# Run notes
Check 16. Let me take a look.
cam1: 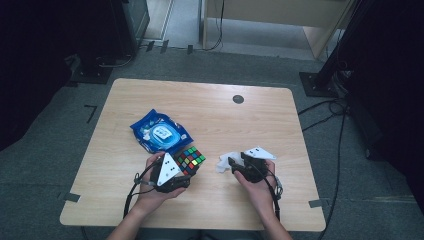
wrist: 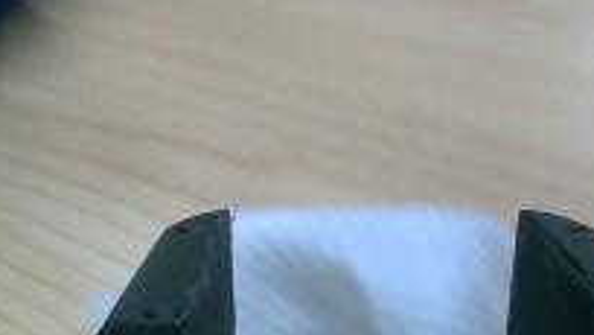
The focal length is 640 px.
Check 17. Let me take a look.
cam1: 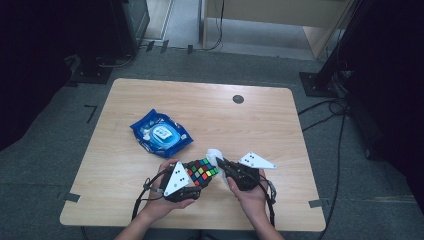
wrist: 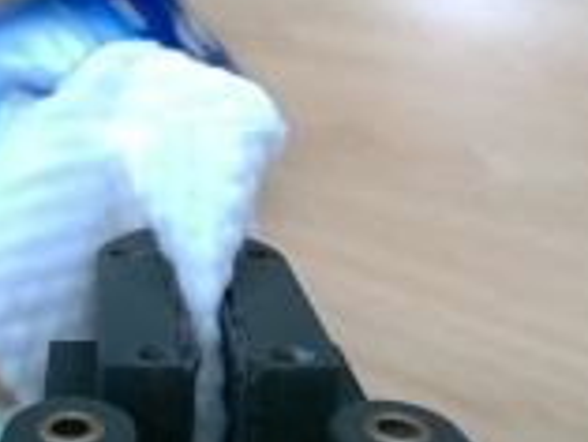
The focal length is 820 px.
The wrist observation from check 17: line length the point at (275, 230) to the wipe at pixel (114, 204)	17cm
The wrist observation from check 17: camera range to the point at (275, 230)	28cm
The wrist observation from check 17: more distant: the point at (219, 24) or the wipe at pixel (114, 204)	the point at (219, 24)
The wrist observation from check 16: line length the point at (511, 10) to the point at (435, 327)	11cm
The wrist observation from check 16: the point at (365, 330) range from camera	14cm
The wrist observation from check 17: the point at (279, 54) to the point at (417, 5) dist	7cm
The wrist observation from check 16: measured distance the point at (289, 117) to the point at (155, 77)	5cm
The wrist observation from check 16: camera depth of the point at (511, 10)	20cm
